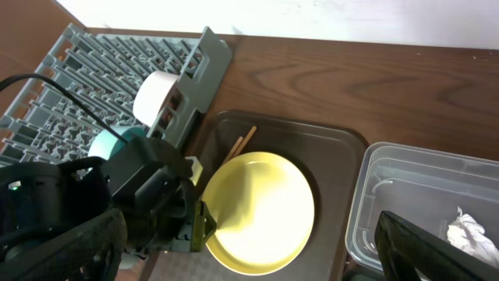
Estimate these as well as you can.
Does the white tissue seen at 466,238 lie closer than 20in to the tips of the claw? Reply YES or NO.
YES

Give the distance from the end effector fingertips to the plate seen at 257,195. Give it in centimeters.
32.6cm

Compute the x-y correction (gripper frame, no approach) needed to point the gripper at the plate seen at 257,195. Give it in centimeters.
1.5cm to the right; 18.5cm down

